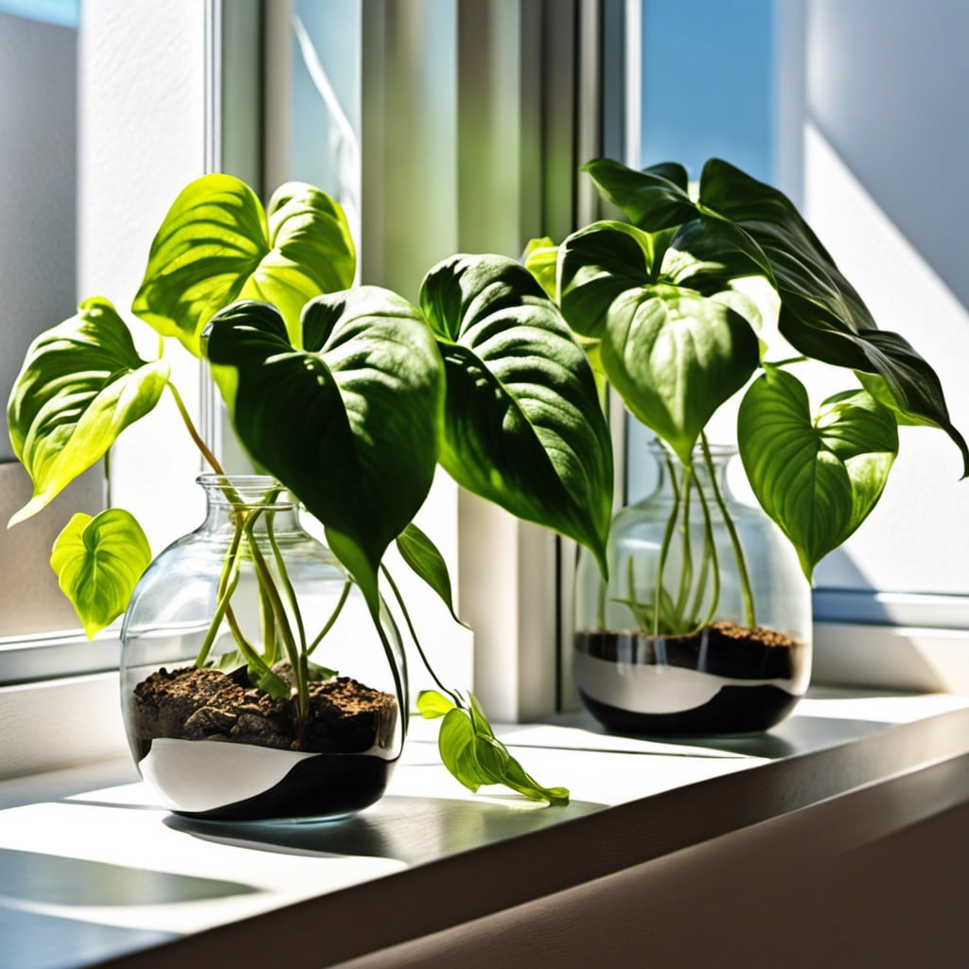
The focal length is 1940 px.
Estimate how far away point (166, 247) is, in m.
1.004
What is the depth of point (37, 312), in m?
1.192
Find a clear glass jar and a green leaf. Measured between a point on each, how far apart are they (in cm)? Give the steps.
Clear glass jar: at (249, 660), depth ≈ 97.8 cm
Green leaf: at (519, 398), depth ≈ 93.1 cm
Gap in the image plane ≈ 18.7 cm
Depth gap = 97.8 − 93.1 = 4.7 cm
Straight-line distance = √(gap in the image plane² + depth gap²) = √(18.7² + 4.7²) = 19.3 cm
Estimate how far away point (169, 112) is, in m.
1.282
